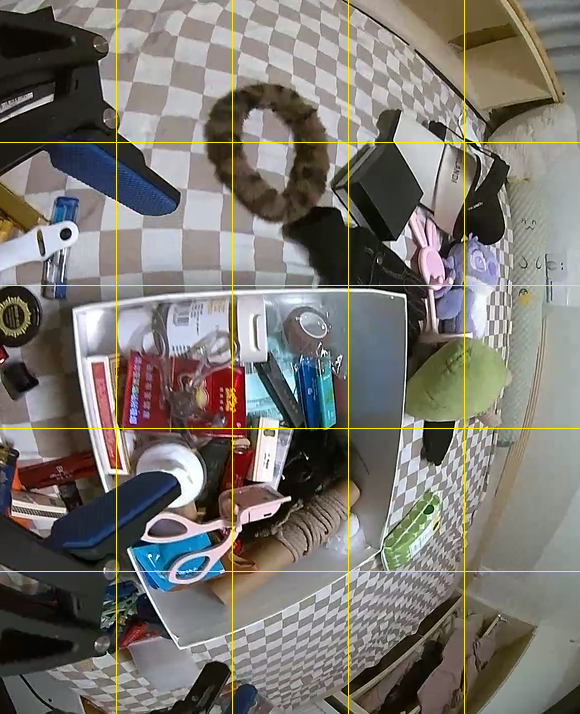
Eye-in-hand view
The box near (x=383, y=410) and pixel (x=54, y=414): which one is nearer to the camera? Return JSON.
{"result": "pixel (x=54, y=414)"}
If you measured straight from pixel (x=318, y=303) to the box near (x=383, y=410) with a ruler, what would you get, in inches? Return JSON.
{"result_in": 5.0}
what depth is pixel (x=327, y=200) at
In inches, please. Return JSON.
{"result_in": 13.6}
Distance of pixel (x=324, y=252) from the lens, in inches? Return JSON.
{"result_in": 12.6}
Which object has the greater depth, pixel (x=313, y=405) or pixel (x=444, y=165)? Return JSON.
{"result": "pixel (x=444, y=165)"}
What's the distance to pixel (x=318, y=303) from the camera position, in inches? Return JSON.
{"result_in": 11.9}
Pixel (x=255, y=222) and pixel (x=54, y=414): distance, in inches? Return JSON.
{"result_in": 10.7}
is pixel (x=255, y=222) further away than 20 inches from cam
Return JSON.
{"result": false}
